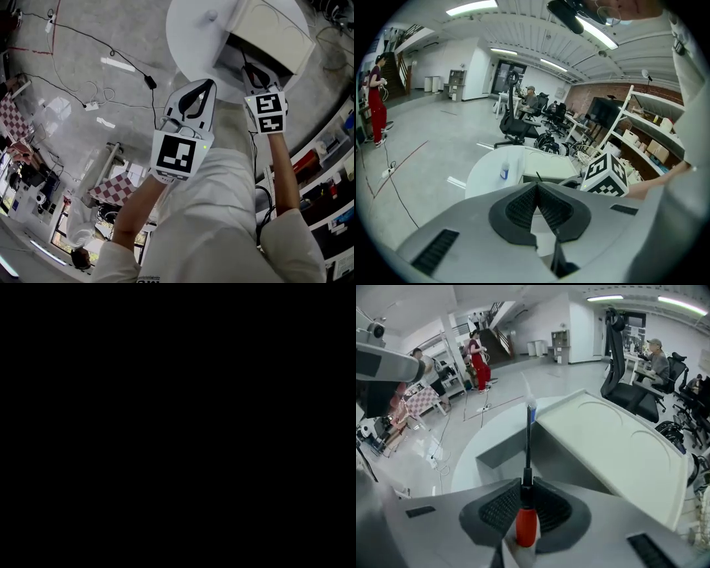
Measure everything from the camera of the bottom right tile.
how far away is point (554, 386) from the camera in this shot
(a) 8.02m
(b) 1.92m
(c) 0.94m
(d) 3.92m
(b)
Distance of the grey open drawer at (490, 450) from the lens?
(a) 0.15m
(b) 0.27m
(a)
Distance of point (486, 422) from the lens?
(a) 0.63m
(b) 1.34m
(b)
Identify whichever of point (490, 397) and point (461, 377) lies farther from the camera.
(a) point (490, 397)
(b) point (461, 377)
(b)
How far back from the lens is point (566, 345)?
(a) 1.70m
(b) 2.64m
(b)
